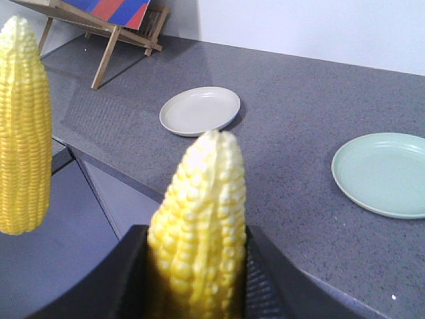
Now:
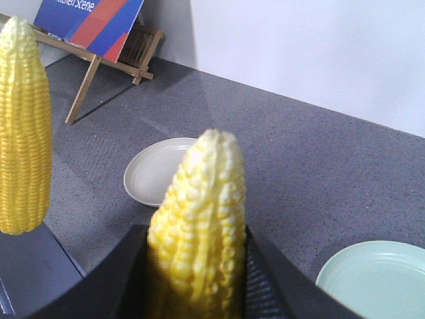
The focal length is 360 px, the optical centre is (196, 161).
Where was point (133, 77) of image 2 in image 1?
[145, 49]
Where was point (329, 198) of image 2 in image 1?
[329, 115]
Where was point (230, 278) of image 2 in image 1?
on the gripper
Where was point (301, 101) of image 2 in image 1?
[295, 56]
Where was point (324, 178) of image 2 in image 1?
[323, 103]
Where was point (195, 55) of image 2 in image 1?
[199, 27]
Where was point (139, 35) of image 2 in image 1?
[146, 13]
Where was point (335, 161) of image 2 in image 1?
[330, 92]
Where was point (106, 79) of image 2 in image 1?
[120, 52]
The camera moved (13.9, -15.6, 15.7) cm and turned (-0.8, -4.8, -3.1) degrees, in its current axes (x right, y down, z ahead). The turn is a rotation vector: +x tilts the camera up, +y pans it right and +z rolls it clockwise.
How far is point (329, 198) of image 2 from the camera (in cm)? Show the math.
Match in image 1: (329, 115)
Lens distortion: small
Without the rotation = (329, 115) rotated by (0.8, 4.8, 3.1) degrees = (367, 117)
Disparity in y = 117 - 198 = -81 px
Pixels from centre = 117 - 161 = -44 px
Depth = (focal length · move down - pixels from centre · move ahead) / disparity = (360 · (-15.6) - (-44) · 15.7) / (-81) = (-5616 - (-690.8)) / (-81) = -4925.2 / (-81) = 60.8 cm
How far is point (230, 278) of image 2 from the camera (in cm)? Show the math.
Match in image 1: it moves with the camera, so can't triangulate
Estimated depth ≈ 8.4 cm
